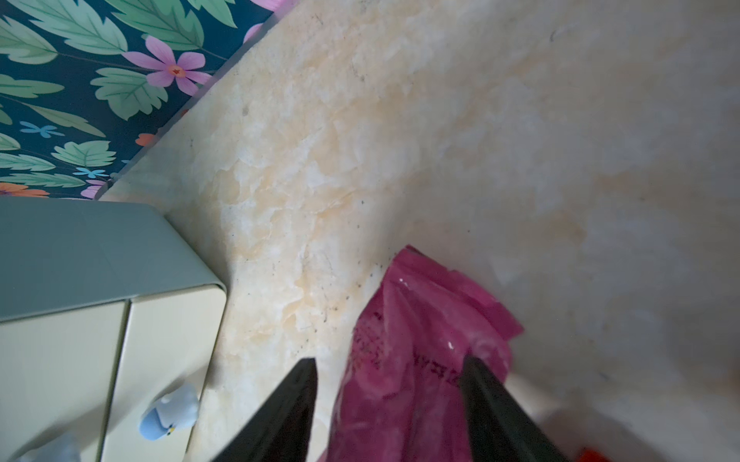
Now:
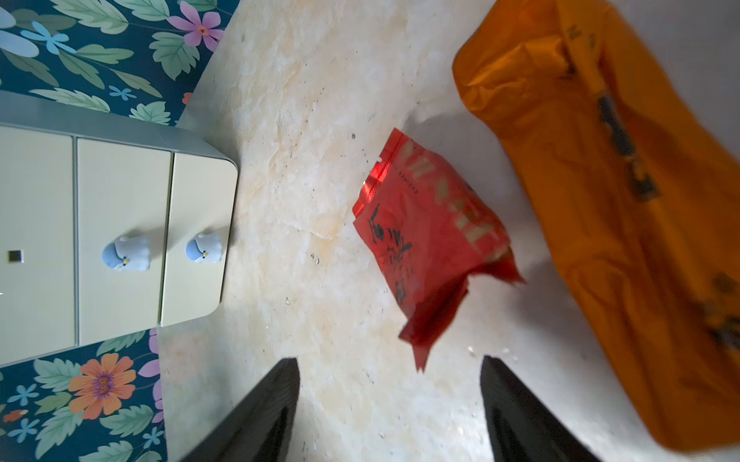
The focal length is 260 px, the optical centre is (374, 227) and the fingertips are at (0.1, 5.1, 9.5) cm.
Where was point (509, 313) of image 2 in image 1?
out of view
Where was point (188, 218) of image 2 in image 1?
[146, 380]
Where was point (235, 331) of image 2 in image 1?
out of view
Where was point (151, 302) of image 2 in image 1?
out of view
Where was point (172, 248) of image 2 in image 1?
[116, 427]
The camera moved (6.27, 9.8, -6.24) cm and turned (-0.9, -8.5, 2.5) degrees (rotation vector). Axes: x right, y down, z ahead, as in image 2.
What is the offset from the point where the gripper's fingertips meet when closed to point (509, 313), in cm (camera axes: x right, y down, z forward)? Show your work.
Match in image 1: out of view, so can't triangulate
Depth by eye ≈ 11.1 cm
Right of the camera ≈ 5.8 cm
Down from the camera ≈ 3.4 cm
From the fingertips = (right, down, depth) - fingertips = (5.8, 3.4, 11.1) - (0.1, 5.1, 9.5) = (5.7, -1.7, 1.6) cm
Would the fingertips close on that exact spot? no
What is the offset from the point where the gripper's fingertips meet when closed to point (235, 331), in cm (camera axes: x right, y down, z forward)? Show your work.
Match in image 1: out of view, so can't triangulate
Depth by eye ≈ 27.0 cm
Right of the camera ≈ -14.5 cm
Down from the camera ≈ 10.1 cm
From the fingertips = (right, down, depth) - fingertips = (-14.5, 10.1, 27.0) - (0.1, 5.1, 9.5) = (-14.6, 5.0, 17.5) cm
Would the fingertips close on that exact spot? no
